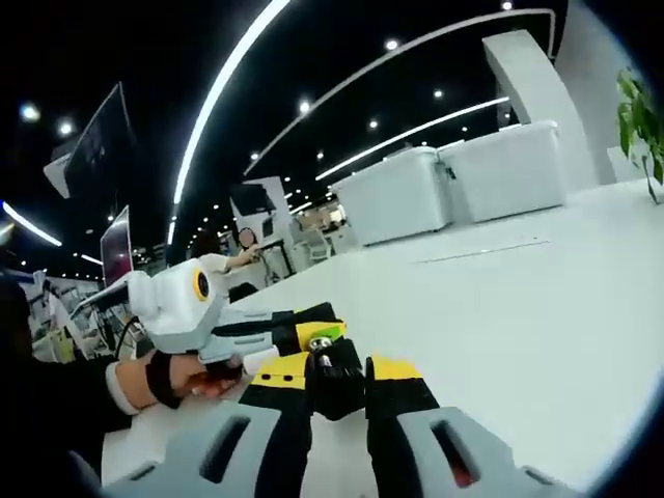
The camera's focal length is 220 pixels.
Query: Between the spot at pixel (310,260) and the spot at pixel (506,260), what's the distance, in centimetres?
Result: 321 centimetres or so.
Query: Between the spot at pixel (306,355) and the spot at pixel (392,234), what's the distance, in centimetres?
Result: 72 centimetres or so.
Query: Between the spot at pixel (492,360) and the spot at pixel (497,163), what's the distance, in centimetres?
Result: 57 centimetres or so.
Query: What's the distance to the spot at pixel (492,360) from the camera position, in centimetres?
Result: 11 centimetres or so.
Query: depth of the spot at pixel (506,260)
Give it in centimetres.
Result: Depth: 25 centimetres.
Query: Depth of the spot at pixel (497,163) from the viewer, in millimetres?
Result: It's 457 millimetres away.
